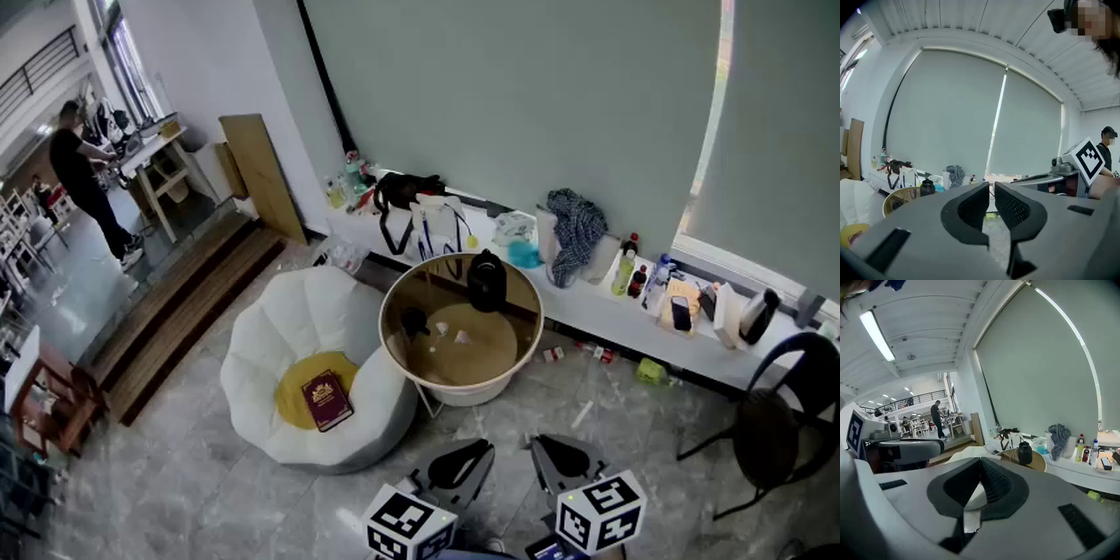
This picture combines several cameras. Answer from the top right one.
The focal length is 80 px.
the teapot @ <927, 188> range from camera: 22.9 in
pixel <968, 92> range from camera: 44.5 in
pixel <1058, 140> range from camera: 55.1 in
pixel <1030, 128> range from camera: 50.2 in
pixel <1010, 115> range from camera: 48.0 in
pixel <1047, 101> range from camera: 52.9 in
